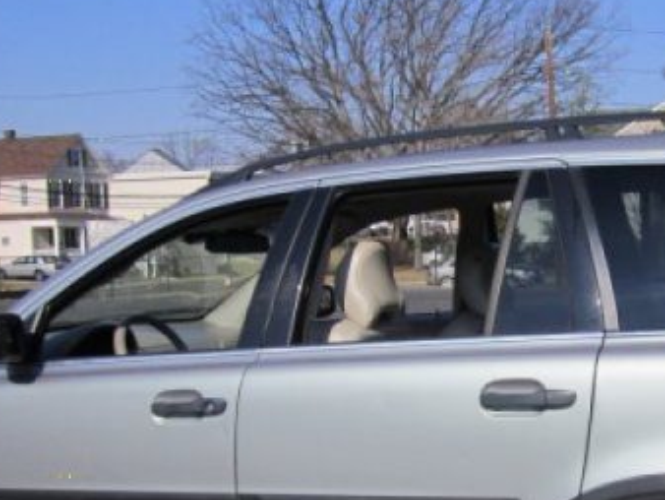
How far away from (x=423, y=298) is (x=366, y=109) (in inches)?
1334

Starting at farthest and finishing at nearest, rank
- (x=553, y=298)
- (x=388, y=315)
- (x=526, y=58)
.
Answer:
(x=526, y=58) > (x=388, y=315) > (x=553, y=298)

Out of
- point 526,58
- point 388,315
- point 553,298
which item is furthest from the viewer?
point 526,58

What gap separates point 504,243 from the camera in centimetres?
350

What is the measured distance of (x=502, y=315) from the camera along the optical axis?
340 cm

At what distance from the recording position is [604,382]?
3082 millimetres

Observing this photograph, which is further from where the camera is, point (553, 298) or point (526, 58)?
point (526, 58)

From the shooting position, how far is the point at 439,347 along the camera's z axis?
3389 mm

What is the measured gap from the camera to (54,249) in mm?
82247

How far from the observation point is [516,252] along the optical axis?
347 centimetres

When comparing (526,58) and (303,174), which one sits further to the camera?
(526,58)

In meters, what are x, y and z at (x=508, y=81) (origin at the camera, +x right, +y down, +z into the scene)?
(5.61, -5.32, 38.79)

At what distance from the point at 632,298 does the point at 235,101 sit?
3718 centimetres

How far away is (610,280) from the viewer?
327cm

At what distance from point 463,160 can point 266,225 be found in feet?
2.42

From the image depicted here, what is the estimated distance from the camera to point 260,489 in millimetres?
3514

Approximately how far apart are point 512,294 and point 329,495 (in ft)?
2.54

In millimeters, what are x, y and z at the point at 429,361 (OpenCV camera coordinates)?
(271, 308, 3343)

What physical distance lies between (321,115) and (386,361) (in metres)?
36.0

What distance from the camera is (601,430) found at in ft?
10.0

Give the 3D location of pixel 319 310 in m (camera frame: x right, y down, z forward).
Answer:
(-0.04, 0.20, 4.09)

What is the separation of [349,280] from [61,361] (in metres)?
0.99
